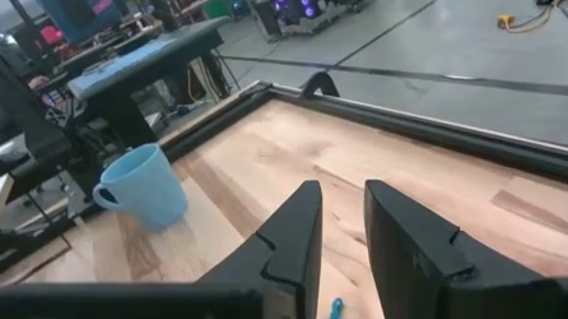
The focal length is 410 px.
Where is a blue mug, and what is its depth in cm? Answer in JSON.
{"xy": [144, 188], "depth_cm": 54.6}
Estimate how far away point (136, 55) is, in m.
1.225
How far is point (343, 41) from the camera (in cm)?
406.8
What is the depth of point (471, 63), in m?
2.511
